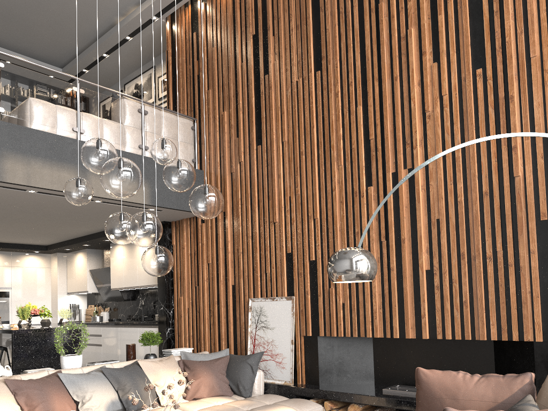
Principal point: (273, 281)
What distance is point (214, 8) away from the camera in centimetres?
638

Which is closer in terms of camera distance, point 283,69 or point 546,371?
point 546,371

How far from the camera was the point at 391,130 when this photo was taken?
4593 mm

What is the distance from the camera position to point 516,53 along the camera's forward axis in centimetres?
384

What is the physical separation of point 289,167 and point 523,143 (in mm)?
2492

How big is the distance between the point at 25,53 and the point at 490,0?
25.5 feet

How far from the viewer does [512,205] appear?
12.6 feet

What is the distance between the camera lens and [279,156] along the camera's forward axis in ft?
18.2

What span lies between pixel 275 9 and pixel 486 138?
3.92 metres

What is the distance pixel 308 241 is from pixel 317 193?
0.53 metres

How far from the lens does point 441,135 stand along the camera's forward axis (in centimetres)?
426

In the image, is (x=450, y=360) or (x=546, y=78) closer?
(x=546, y=78)

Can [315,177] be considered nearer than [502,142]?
No

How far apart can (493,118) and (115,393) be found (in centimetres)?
419

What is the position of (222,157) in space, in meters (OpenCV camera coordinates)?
(-0.68, -1.65, 6.22)

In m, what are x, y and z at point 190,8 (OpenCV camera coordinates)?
(-1.19, -3.92, 6.73)

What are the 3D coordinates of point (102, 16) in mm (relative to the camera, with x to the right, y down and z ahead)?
(-2686, -4148, 7335)

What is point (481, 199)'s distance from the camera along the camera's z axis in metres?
4.01

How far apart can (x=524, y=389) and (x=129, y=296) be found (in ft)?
23.4

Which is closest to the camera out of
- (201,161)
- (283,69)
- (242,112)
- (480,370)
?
(480,370)

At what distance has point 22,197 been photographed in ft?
17.1

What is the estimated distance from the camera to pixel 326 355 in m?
5.17

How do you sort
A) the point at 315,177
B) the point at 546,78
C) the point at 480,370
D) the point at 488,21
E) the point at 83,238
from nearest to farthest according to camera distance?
the point at 546,78 < the point at 488,21 < the point at 480,370 < the point at 315,177 < the point at 83,238
